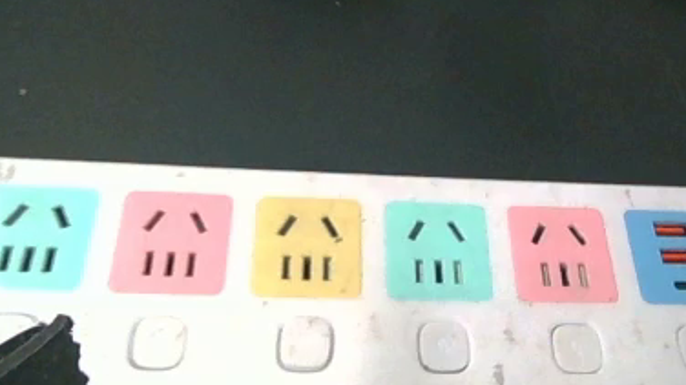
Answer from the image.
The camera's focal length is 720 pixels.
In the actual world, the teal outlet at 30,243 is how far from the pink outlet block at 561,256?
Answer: Roughly 6.6 in.
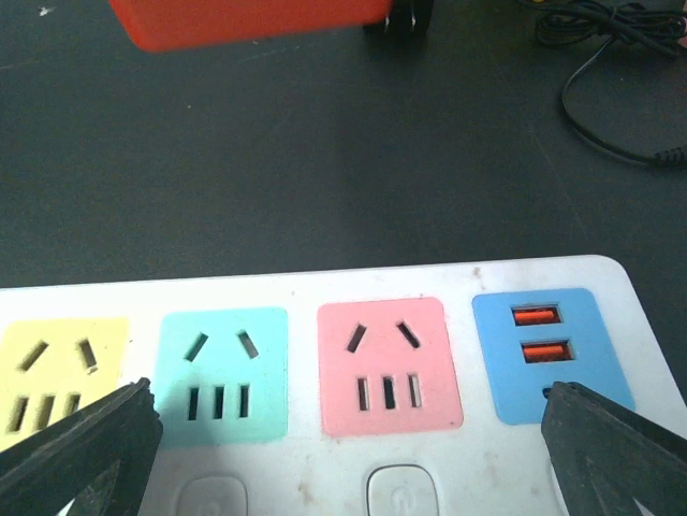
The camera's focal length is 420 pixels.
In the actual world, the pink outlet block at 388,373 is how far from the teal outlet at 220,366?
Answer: Roughly 1.7 in.
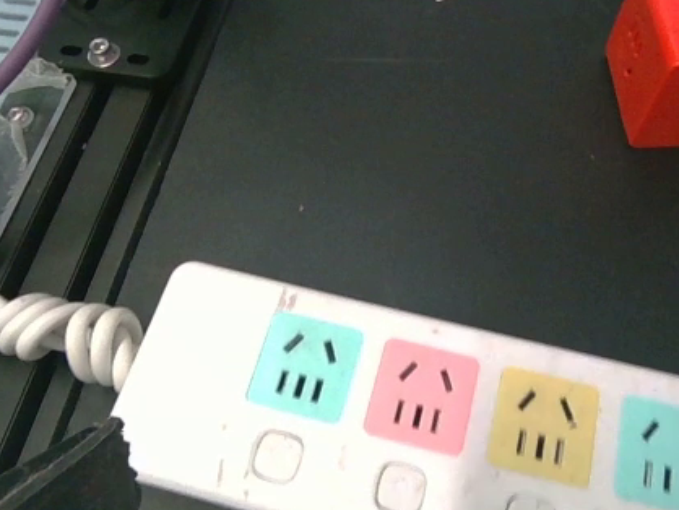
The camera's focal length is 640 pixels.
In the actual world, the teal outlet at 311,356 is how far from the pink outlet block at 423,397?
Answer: Roughly 1.6 in.
